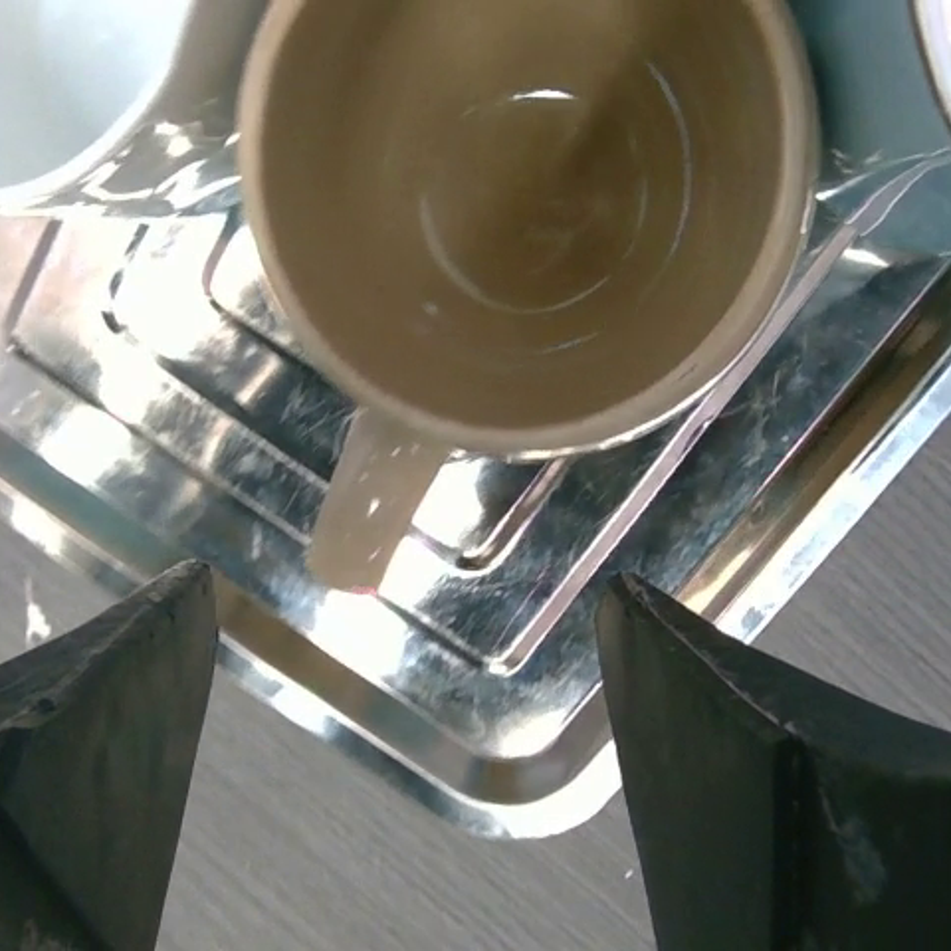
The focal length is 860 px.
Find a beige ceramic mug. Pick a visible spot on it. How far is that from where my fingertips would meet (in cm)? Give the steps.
Where the fingertips would meet: pixel (404, 590), depth: about 14.9 cm
Beige ceramic mug: pixel (528, 163), depth: about 20.0 cm
Forward = object depth - fingertip depth = 20.0 - 14.9 = 5.1 cm
Right of the fingertips: about 2.8 cm
Down from the fingertips: about -9.3 cm
Straight-line distance = sqrt(forward^2 + right^2 + down^2) = sqrt(5.1^2 + 2.8^2 + (-9.3)^2) = 11.0 cm
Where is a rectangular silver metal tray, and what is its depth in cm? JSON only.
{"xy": [72, 351], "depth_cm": 24.5}
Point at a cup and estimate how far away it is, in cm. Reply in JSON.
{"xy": [26, 107], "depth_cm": 20.2}
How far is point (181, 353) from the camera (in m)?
0.239
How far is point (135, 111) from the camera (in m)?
0.136
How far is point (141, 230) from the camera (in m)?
0.233
